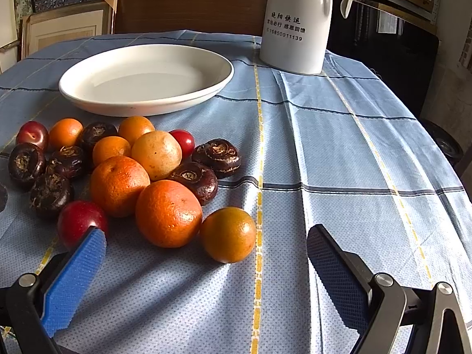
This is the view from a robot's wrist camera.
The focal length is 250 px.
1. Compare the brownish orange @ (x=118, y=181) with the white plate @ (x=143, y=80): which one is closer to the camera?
brownish orange
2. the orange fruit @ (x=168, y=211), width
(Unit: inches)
1.7
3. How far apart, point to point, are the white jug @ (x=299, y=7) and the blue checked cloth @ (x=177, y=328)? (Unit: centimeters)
49.4
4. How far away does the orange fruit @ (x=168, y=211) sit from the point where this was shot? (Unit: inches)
5.9
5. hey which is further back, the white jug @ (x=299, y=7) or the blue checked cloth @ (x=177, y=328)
white jug
